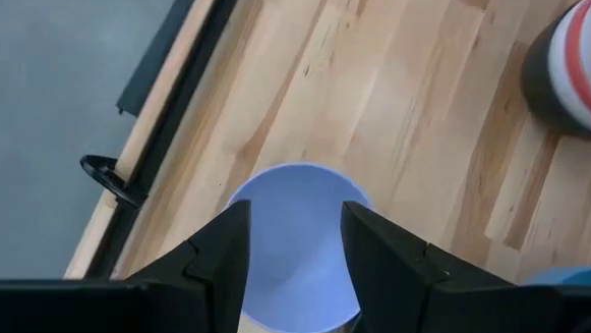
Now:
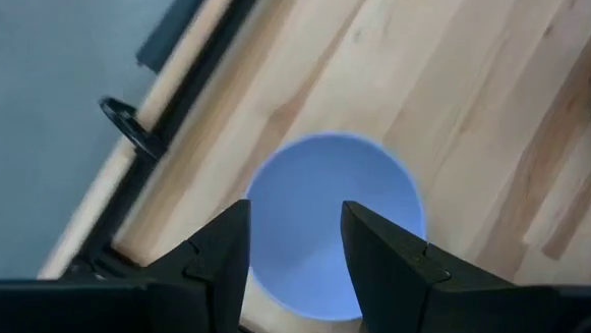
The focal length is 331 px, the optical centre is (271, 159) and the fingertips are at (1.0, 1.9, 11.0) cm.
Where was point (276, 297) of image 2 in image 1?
[261, 323]
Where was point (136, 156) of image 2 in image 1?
[118, 205]
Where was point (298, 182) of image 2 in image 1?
[268, 211]
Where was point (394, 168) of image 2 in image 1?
[352, 190]
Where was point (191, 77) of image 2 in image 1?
[164, 119]
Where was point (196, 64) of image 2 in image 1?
[168, 105]
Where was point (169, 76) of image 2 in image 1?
[146, 119]
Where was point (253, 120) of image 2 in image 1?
[223, 157]
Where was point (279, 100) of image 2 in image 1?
[244, 135]
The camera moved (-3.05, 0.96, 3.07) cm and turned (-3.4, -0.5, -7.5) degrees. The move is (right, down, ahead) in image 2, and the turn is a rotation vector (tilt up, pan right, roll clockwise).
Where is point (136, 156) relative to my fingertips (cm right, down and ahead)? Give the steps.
In image 1: (118, 205)
Lens distortion: small
With the camera's turn undone = (118, 205) rotated by (3.4, 0.5, 7.5) degrees = (119, 165)
Disparity in x = 119 - 136 = -17 px
Pixels from centre = 119 - 271 = -152 px
Depth = (focal length * move right - pixels from centre * move ahead) / disparity = (331 * (-3.05) - (-152) * 3.07) / (-17) = (-1009.55 - (-466.64)) / (-17) = -542.91 / (-17) = 31.9 cm
Right of the camera = (x - centre x) * depth / focal length = (136 - 271) * 31.9 / 331 = -13.0 cm
Down from the camera = (y - centre y) * depth / focal length = (156 - 159) * 31.9 / 331 = -0.3 cm
Offset = (right, down, depth) - fingertips = (-13.0, -0.3, 31.9) - (1.0, 1.9, 11.0) = (-14.0, -2.2, 20.9) cm
Between the fingers? no
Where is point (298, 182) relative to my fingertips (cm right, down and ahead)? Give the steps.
In image 1: (268, 211)
Lens distortion: small
With the camera's turn undone = (268, 211) rotated by (3.4, 0.5, 7.5) degrees = (265, 190)
Disparity in x = 265 - 298 = -33 px
Pixels from centre = 265 - 271 = -6 px
Depth = (focal length * move right - pixels from centre * move ahead) / disparity = (331 * (-3.05) - (-6) * 3.07) / (-33) = (-1009.55 - (-18.42)) / (-33) = -991.13 / (-33) = 30.0 cm
Right of the camera = (x - centre x) * depth / focal length = (298 - 271) * 30.0 / 331 = 2.4 cm
Down from the camera = (y - centre y) * depth / focal length = (182 - 159) * 30.0 / 331 = 2.1 cm
Offset = (right, down, depth) - fingertips = (2.4, 2.1, 30.0) - (1.0, 1.9, 11.0) = (1.4, 0.2, 19.0) cm
Between the fingers? no
